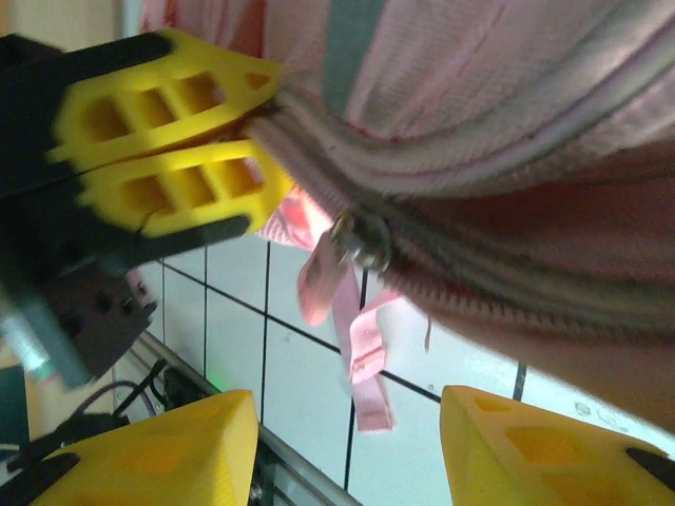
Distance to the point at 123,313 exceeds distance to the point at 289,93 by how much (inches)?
0.9 inches
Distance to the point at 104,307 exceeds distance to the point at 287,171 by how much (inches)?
0.8 inches
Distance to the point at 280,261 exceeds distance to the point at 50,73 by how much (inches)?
8.6 inches
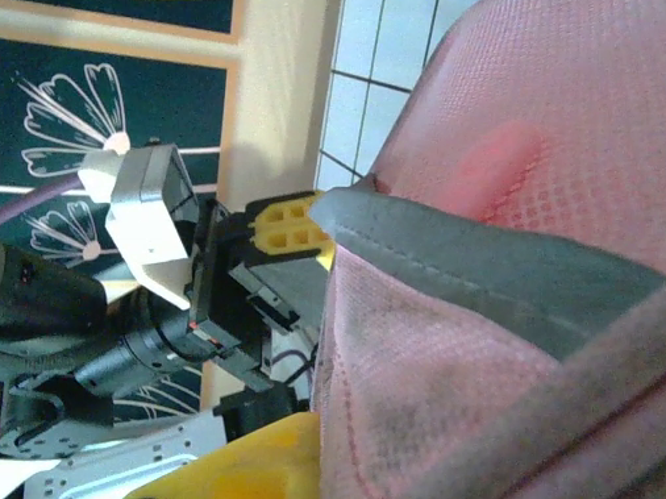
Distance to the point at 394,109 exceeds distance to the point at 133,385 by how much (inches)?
8.3 inches
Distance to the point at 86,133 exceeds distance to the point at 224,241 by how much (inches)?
14.8 inches
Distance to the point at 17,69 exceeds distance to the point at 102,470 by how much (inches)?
4.5 inches
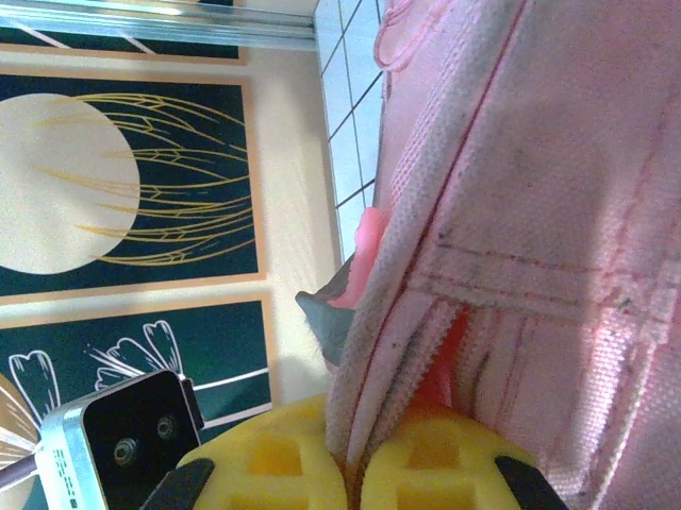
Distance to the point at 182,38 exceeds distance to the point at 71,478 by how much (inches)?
20.1 inches
